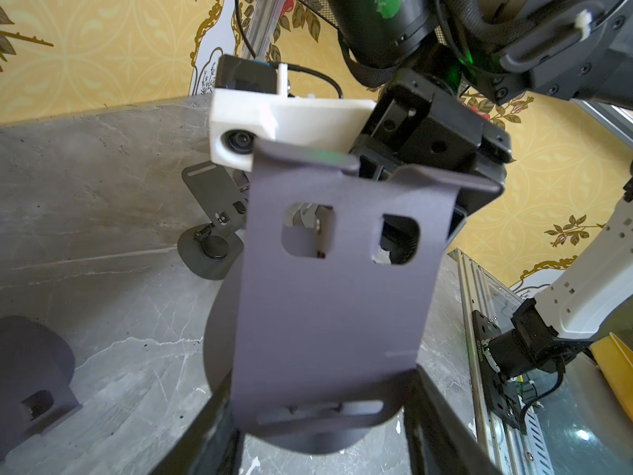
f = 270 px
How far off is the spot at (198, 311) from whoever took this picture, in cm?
Looks like 28.7 cm.

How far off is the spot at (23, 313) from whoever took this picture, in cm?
Looks like 21.9 cm.

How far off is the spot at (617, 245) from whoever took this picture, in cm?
Looks like 32.6 cm.

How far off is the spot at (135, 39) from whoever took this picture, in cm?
Looks like 41.0 cm.

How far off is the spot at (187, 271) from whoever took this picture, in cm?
Looks like 31.0 cm.

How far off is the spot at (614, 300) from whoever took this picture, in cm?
Looks like 34.0 cm.

